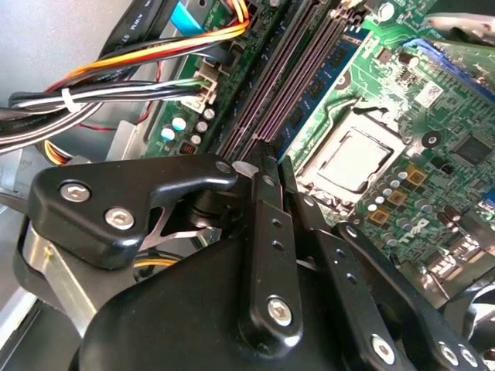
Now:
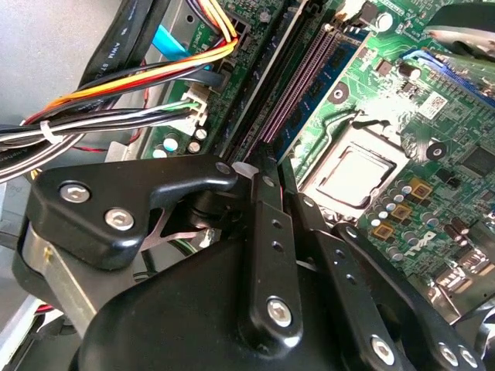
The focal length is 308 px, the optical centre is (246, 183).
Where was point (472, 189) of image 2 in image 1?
[464, 178]
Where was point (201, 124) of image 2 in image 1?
[210, 102]
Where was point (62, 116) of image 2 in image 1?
[82, 84]
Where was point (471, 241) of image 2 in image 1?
[462, 229]
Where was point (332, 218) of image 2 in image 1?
[331, 202]
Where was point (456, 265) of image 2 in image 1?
[447, 253]
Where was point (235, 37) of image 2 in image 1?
[247, 18]
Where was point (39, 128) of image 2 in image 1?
[60, 95]
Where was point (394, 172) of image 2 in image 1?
[391, 158]
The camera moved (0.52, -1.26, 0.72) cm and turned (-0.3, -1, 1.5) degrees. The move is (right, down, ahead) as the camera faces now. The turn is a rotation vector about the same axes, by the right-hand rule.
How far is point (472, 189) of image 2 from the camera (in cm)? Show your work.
In image 1: (464, 178)
Lens distortion: small
With the camera's turn undone = (464, 178) rotated by (0.3, 1, -1.5) degrees = (472, 170)
Shift in y = 170 - 189 = -19 px
Pixels from centre = 170 - 183 = -13 px
Depth = (focal length * move down - pixels from centre * move ahead) / shift = (308 * (-1.26) - (-13) * 0.72) / (-19) = (-388.08 - (-9.36)) / (-19) = -378.72 / (-19) = 19.9 cm
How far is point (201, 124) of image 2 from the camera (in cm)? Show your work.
In image 1: (210, 102)
Lens distortion: small
With the camera's turn undone = (210, 102) rotated by (0.3, 1, -1.5) degrees = (213, 101)
Shift in y = 101 - 124 = -23 px
Pixels from centre = 101 - 183 = -82 px
Depth = (focal length * move down - pixels from centre * move ahead) / shift = (308 * (-1.26) - (-82) * 0.72) / (-23) = (-388.08 - (-59.04)) / (-23) = -329.04 / (-23) = 14.3 cm
